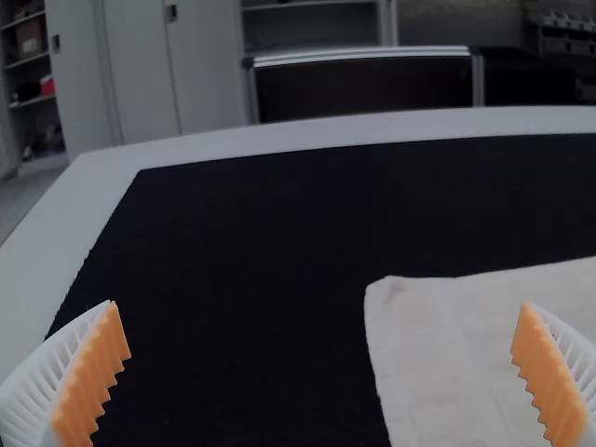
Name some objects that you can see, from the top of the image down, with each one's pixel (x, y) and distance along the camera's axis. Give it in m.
grey cabinet: [270, 28]; 3.622 m
cardboard box: [28, 33]; 3.086 m
grey cabinet: [136, 33]; 3.160 m
grey cabinet: [205, 52]; 3.265 m
grey cabinet: [77, 70]; 2.998 m
red box: [47, 83]; 3.280 m
black mat: [237, 286]; 0.506 m
white cloth: [439, 348]; 0.402 m

